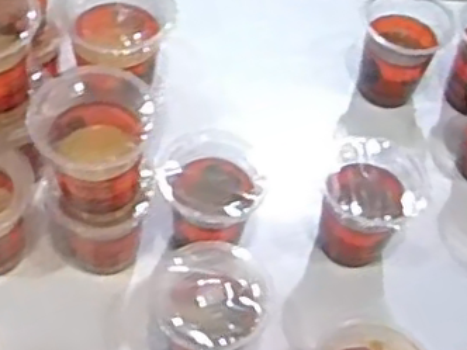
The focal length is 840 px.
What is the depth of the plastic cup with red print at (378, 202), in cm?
73.5
